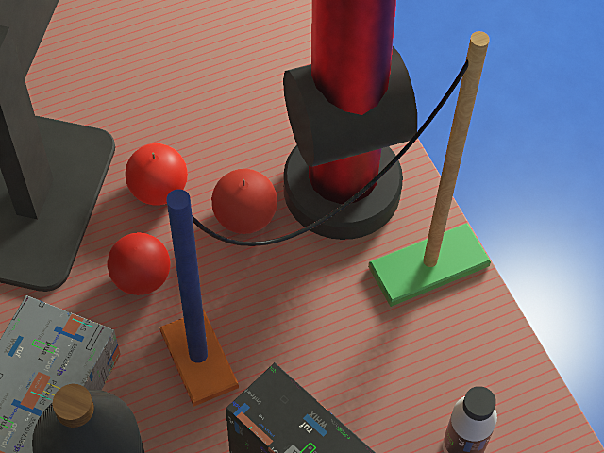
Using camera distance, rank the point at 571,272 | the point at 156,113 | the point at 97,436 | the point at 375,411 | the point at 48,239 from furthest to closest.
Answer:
the point at 571,272 → the point at 156,113 → the point at 48,239 → the point at 375,411 → the point at 97,436

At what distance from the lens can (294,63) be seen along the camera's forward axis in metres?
1.513

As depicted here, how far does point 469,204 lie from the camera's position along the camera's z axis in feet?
7.846

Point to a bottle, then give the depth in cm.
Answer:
(471, 422), 116.8 cm

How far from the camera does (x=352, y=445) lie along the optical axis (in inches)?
40.52

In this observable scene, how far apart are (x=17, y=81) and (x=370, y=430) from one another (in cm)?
50.7

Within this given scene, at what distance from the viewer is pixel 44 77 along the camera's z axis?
4.902 feet

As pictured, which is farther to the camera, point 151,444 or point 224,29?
point 224,29

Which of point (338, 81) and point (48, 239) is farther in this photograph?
point (48, 239)

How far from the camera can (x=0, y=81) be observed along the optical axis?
1181 millimetres

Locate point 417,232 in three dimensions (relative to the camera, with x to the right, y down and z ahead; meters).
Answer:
(0.132, 0.007, 1.392)

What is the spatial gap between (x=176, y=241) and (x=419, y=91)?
1.530 metres

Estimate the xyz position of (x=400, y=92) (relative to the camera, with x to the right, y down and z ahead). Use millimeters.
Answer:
(99, -136, 1234)

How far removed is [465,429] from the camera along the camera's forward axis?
1.177 m

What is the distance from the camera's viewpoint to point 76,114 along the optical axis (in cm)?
146.7

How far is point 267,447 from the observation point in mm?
1029

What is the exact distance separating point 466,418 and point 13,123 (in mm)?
539

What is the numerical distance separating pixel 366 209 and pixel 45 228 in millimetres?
361
